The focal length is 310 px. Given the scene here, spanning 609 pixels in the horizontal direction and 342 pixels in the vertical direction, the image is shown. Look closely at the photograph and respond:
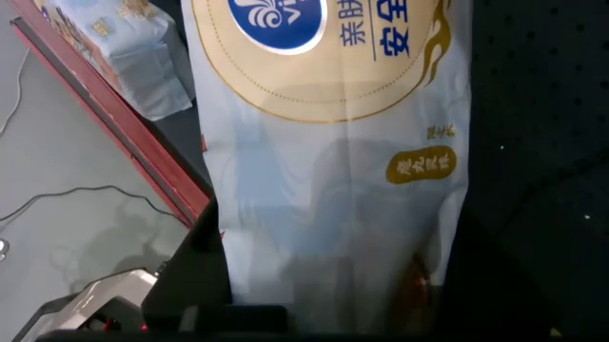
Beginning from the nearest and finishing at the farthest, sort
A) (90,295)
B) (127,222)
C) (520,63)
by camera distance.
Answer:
(520,63) → (90,295) → (127,222)

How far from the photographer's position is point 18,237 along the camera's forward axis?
3.741 ft

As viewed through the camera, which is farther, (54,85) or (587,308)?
(54,85)

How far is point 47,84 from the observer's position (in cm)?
128.9

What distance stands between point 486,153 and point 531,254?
0.121m

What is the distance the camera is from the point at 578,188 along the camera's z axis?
0.328 m

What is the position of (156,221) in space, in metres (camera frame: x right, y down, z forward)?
(-0.522, 0.190, 1.156)

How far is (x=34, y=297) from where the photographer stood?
3.540 feet

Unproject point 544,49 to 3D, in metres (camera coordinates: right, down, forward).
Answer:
(0.222, -0.109, 0.285)

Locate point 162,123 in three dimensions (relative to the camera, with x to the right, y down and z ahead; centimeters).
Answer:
(-15.5, -5.2, 35.7)

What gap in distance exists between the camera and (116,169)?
120.0 cm

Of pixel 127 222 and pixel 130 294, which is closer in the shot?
pixel 130 294

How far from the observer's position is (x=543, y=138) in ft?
1.068

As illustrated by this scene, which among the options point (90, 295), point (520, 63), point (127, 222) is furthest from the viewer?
point (127, 222)

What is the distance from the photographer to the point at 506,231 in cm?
35.5

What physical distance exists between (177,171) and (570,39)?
15.46 inches

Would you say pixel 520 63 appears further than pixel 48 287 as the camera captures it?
No

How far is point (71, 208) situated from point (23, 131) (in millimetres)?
378

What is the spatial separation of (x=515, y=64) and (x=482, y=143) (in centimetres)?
10.1

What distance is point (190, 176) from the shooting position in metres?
0.346

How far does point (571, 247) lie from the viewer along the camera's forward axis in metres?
0.346

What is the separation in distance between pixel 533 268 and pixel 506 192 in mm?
86

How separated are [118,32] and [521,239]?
46.3 cm
